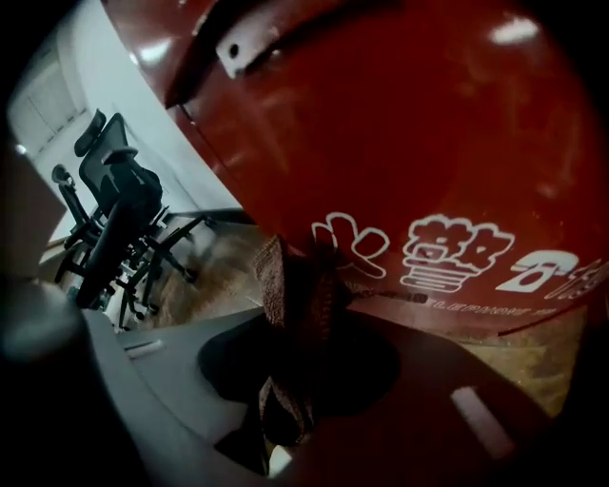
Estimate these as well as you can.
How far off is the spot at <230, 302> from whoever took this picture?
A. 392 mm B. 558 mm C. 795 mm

A.

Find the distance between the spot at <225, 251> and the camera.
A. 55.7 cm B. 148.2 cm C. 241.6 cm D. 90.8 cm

A.

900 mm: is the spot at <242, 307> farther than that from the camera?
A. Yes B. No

B.

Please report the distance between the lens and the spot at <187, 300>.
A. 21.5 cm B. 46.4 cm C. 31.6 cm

B.

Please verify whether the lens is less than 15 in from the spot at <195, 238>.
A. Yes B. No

B.

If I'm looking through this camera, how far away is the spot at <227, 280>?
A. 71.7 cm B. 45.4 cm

B.

